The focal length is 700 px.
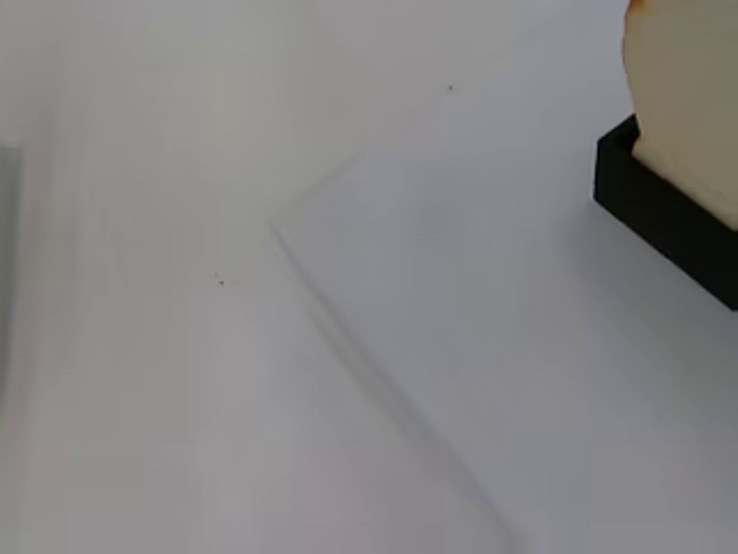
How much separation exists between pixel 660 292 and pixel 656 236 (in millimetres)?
18

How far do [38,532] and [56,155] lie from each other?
25.0cm

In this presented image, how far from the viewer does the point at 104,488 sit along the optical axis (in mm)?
349

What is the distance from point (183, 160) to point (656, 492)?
34.8cm

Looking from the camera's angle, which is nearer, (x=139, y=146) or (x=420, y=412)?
(x=420, y=412)

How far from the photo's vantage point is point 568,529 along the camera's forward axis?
0.649 feet

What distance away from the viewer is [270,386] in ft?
1.170

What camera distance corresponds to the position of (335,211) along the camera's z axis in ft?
0.890

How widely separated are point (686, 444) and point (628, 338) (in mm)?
35

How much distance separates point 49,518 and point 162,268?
0.469 ft

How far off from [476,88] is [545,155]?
4.5cm

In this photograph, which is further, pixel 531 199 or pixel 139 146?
pixel 139 146

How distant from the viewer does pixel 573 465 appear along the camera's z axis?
205 millimetres

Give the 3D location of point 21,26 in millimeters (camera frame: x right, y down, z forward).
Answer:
(-278, -199, 560)

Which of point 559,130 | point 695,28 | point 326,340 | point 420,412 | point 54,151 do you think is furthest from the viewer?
point 54,151

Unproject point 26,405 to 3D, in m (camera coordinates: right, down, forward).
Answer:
(-0.188, 0.070, 0.384)

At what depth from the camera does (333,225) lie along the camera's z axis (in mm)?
268

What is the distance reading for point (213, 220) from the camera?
0.419 meters

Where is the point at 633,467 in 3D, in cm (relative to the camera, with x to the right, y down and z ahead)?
(7.4, 5.4, 20.1)

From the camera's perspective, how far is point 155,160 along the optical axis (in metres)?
0.454

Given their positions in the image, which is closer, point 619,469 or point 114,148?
point 619,469

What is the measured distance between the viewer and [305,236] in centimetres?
26.9

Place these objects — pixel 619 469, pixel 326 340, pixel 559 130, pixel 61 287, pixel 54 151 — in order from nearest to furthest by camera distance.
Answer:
pixel 619 469 < pixel 559 130 < pixel 326 340 < pixel 61 287 < pixel 54 151
